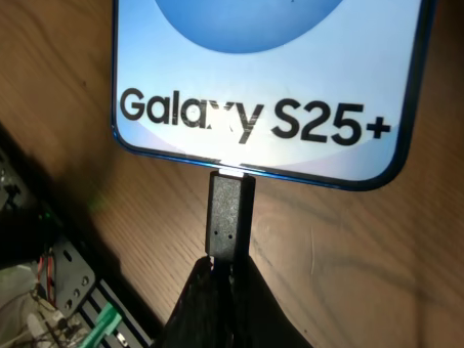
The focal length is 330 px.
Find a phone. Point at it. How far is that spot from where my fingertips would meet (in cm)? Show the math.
Where the fingertips would meet: at (214, 284), depth ≈ 9.5 cm
Phone: at (269, 66), depth ≈ 7.9 cm
Forward = object depth − fingertip depth = 7.9 − 9.5 = -1.6 cm
Right of the fingertips ≈ 1.3 cm
Down from the fingertips ≈ -5.8 cm
Straight-line distance = √(forward² + right² + down²) = √((-1.6)² + 1.3² + (-5.8)²) = 6.2 cm
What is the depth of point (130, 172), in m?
0.36
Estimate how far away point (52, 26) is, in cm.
42.3
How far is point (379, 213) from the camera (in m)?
0.26
